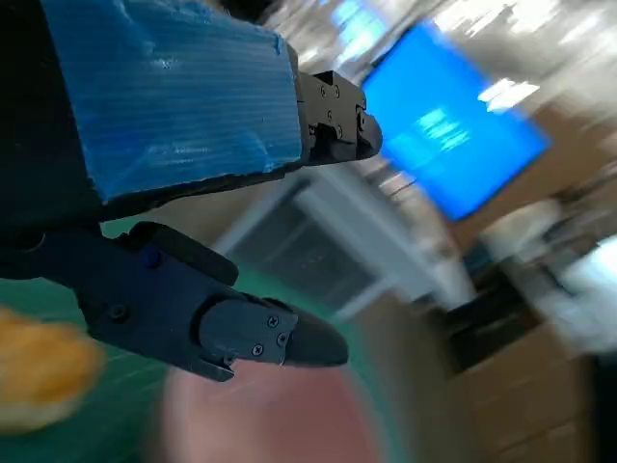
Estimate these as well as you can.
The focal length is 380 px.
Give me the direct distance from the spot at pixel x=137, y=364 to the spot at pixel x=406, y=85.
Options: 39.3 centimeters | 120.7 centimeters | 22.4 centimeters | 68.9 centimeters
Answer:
120.7 centimeters
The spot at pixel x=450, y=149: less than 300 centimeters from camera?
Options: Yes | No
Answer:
Yes
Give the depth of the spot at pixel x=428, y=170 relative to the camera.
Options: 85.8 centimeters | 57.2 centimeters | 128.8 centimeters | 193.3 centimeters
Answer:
128.8 centimeters
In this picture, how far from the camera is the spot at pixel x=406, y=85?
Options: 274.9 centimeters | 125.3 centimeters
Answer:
125.3 centimeters
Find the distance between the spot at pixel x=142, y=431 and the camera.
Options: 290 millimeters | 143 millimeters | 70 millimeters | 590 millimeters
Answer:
290 millimeters
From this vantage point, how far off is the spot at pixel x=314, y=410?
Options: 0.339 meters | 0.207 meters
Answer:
0.339 meters
